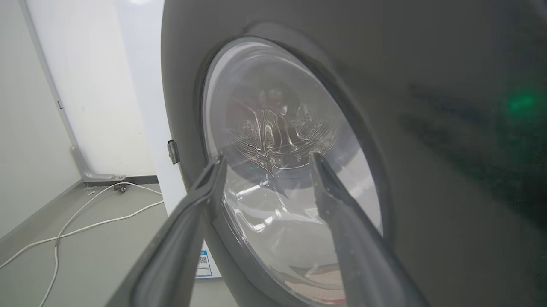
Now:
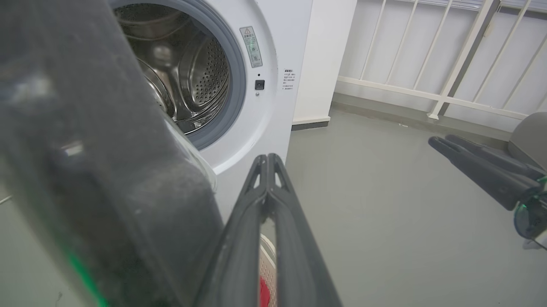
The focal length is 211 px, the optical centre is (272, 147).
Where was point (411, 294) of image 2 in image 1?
out of view
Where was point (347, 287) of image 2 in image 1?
out of view
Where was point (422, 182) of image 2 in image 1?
out of view
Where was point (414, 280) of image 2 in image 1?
out of view
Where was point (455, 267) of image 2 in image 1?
out of view
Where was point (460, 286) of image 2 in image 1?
out of view
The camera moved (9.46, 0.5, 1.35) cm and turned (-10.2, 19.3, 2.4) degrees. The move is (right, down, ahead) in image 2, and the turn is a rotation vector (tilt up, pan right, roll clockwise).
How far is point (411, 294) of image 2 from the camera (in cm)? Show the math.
In image 1: out of view, so can't triangulate
Estimated depth ≈ 57.2 cm
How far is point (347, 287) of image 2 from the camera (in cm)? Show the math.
In image 1: out of view, so can't triangulate
Estimated depth ≈ 57.9 cm
